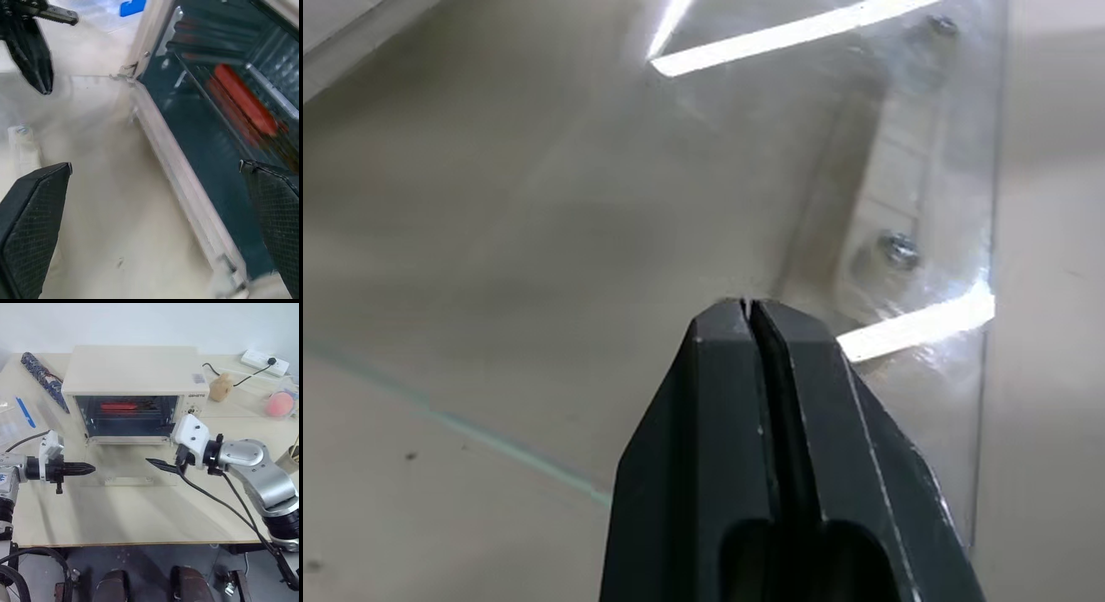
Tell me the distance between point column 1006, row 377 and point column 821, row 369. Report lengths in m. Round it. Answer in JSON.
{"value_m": 0.12}
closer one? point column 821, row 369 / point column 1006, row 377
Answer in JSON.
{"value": "point column 821, row 369"}
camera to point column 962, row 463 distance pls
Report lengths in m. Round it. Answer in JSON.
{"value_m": 0.15}
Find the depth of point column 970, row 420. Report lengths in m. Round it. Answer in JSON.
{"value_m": 0.16}
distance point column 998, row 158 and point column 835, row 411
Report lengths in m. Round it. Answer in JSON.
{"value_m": 0.19}
